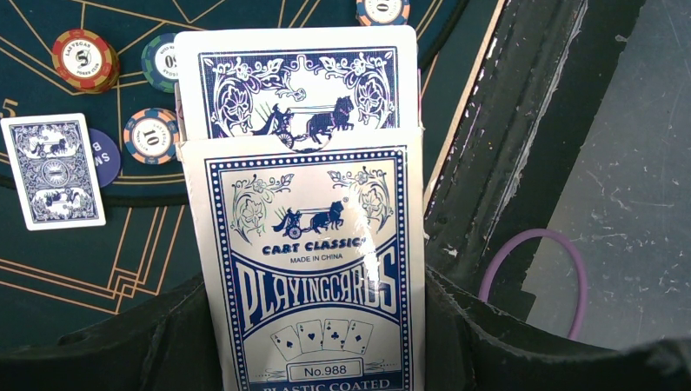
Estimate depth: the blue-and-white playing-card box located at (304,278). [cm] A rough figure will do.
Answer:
10
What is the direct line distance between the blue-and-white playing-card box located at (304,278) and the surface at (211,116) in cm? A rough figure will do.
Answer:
5
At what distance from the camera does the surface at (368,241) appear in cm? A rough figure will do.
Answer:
10
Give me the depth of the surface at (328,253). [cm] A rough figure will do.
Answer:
10
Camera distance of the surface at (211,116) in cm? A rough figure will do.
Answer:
10
